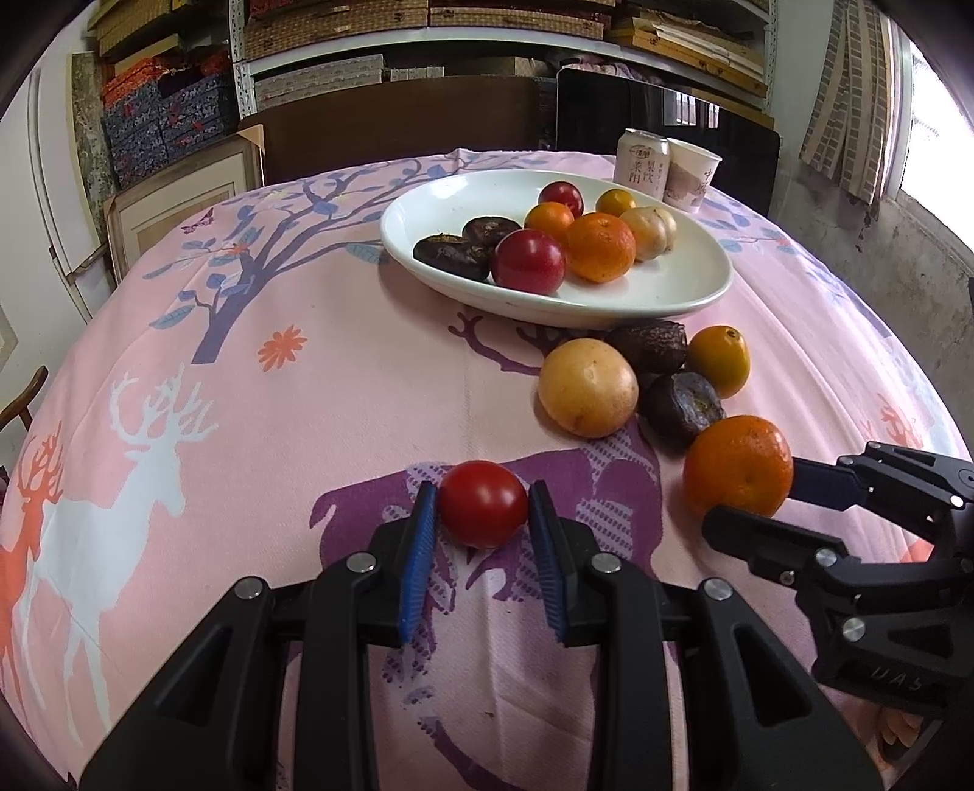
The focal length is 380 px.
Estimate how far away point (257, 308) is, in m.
0.224
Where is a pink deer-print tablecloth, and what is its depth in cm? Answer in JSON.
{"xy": [305, 426], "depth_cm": 16.0}
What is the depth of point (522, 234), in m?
0.190
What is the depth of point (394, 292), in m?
0.227
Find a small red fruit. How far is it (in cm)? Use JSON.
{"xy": [483, 504], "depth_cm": 11.2}
